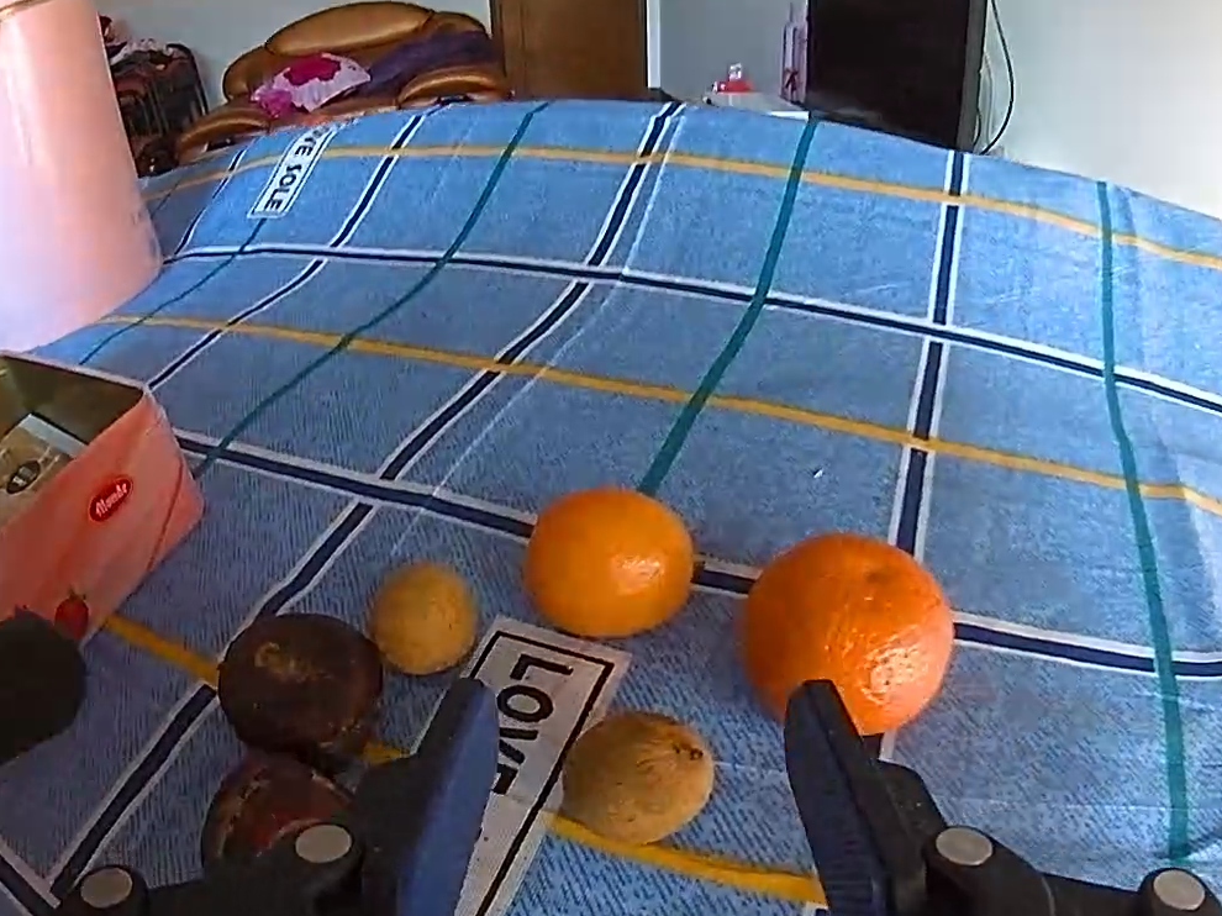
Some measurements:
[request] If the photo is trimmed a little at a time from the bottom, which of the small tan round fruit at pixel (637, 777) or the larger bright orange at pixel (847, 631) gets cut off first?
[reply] the small tan round fruit
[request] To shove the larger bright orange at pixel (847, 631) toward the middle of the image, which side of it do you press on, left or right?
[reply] right
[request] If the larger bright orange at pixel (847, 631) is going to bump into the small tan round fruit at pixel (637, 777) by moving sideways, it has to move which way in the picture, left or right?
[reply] left
